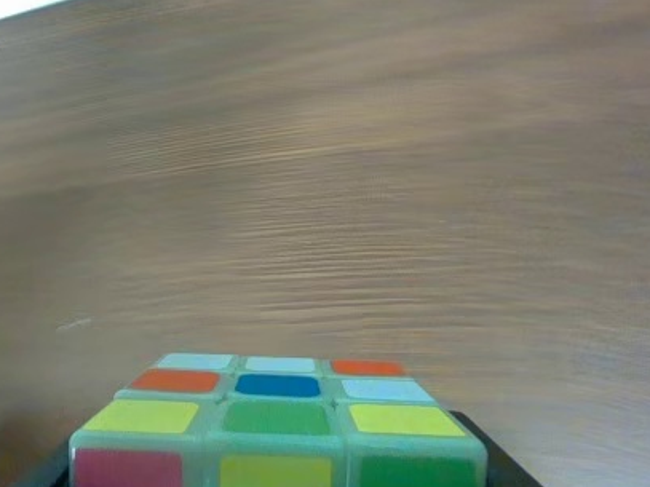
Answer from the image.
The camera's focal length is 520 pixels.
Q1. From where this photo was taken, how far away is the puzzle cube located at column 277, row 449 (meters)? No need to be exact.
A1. about 0.07 meters

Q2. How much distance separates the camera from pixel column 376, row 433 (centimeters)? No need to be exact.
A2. about 7 centimeters

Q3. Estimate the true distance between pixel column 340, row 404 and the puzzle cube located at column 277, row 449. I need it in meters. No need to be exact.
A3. about 0.02 meters

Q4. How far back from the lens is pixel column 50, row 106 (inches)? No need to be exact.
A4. about 14 inches

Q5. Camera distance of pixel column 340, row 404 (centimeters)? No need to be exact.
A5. about 8 centimeters

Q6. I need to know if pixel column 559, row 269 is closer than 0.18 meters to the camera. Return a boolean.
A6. false

